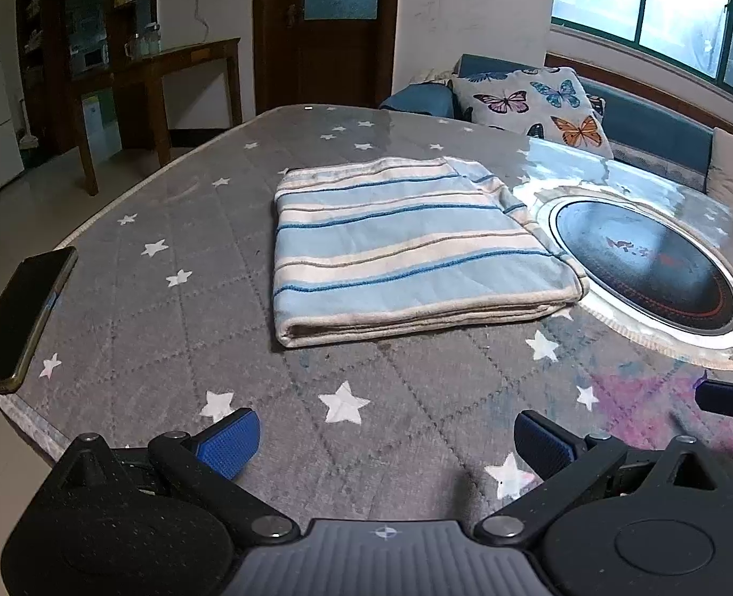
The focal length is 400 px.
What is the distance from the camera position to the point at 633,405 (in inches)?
7.34

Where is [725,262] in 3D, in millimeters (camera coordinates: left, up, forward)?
(-418, 50, 320)

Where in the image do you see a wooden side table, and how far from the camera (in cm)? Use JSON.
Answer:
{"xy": [155, 97], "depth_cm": 153.1}

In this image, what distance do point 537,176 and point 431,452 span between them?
1.249ft

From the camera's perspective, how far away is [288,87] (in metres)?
2.25

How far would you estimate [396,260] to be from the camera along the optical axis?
9.79 inches

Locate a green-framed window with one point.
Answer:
(673, 11)

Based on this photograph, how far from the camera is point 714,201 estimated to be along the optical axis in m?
0.47

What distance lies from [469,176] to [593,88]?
1730 mm

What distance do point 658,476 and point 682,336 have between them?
246mm

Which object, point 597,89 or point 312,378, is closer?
point 312,378

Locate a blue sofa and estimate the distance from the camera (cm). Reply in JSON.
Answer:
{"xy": [652, 128], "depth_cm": 143.3}

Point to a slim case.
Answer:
(20, 318)

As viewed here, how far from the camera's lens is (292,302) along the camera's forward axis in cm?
21.4

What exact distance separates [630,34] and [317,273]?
2903 mm

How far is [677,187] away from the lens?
491 millimetres

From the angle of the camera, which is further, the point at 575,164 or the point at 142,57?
the point at 142,57

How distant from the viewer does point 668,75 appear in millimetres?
1663

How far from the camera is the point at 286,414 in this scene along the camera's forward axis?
17.8 cm

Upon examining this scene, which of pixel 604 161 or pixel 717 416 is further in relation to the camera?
pixel 604 161

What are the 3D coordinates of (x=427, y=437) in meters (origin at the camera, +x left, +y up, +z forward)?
(-0.028, -0.064, 0.173)
